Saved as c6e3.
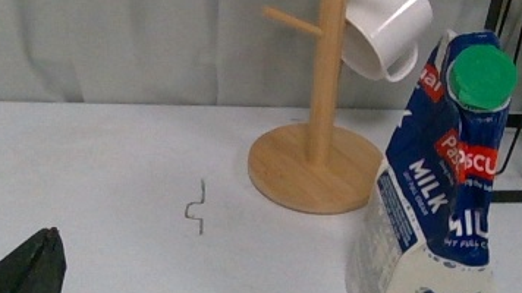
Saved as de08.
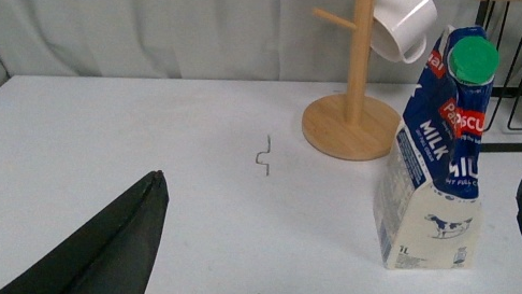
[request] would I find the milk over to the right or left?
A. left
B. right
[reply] B.
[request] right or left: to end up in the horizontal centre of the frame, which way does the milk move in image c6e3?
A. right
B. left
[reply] B.
